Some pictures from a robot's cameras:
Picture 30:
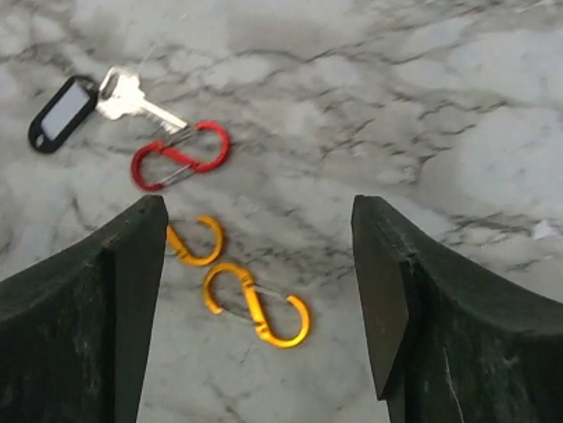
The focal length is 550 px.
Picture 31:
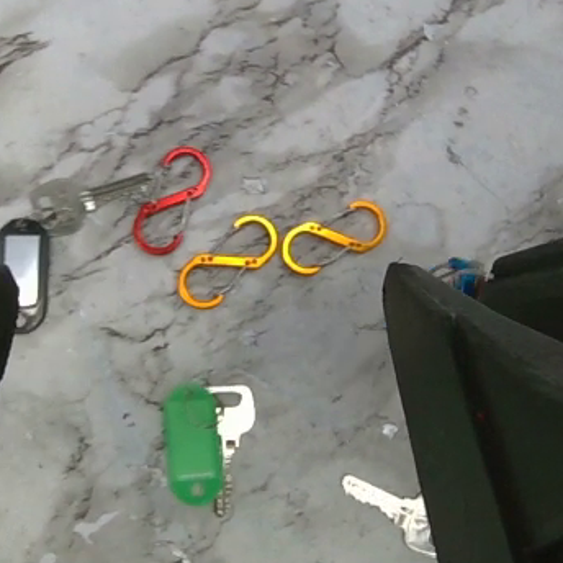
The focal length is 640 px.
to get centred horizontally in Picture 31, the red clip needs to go right.
